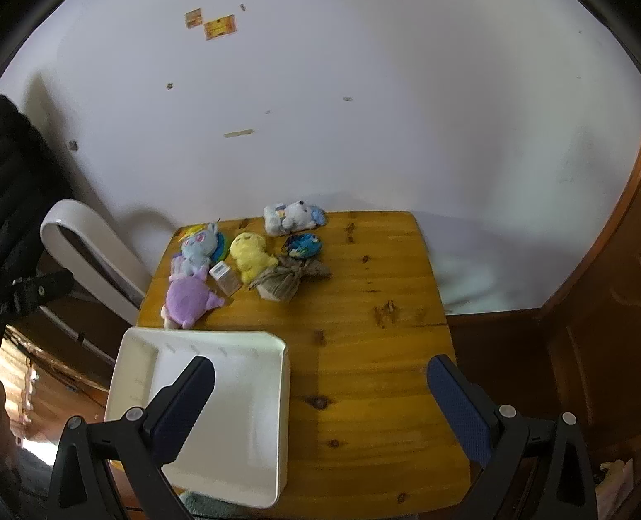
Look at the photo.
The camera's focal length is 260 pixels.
Of the spot at 218,190 and the spot at 259,328, is the latter farther from the camera?
no
Say which is nearer to the lens: the spot at 290,335 or the spot at 355,446.
spot at 355,446
How far does the spot at 290,335 sit from the spot at 355,446? Measure in inches.
8.7
Which sits in front relative to the camera, the spot at 521,377 or the spot at 416,290?
spot at 416,290
Give me the depth of the spot at 443,326. Measure in inches.
16.3
Compute the norm of the vector from the spot at 218,190 to the spot at 521,377. Measure in inches.
56.9
Based on this photo, what's the distance between the spot at 259,328 and the spot at 416,290? Measure in inches.
12.1
